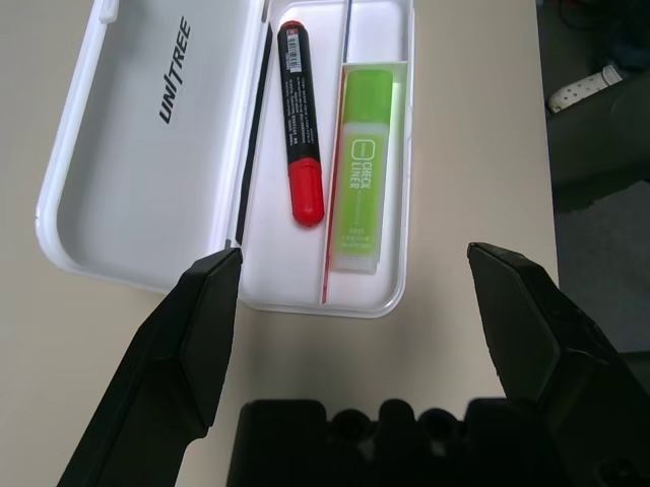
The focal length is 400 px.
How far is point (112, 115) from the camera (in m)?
0.15
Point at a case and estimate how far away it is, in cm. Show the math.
Position in the image: (166, 175)
Endpoints: (54, 146), (411, 159)
Size in the image = sqrt((411 - 54)^2 + (159 - 146)^2) = 357 px
Real size ≈ 15.5 cm
Distance from the camera = focal length * real size / size in the image = 400 * 15.5 / 357 = 17.4 cm
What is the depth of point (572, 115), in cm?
37.8
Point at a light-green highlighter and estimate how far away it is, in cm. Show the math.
Position in the image: (369, 86)
Endpoints: (339, 168), (385, 172)
Size in the image = sqrt((385 - 339)^2 + (172 - 168)^2) = 46 px
Real size ≈ 2.4 cm
Distance from the camera = focal length * real size / size in the image = 400 * 2.4 / 46 = 20.9 cm
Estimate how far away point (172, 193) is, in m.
0.18
